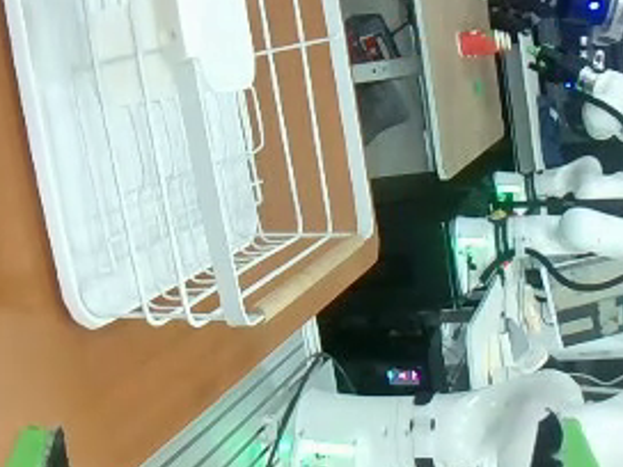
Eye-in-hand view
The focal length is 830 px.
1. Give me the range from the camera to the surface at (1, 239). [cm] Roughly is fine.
51 cm
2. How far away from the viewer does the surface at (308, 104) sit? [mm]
1037 mm
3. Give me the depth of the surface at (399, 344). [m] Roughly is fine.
2.38 m
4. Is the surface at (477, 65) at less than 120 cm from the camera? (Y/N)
N
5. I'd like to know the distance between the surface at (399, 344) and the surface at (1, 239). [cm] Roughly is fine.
196 cm
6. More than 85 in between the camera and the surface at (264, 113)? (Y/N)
N
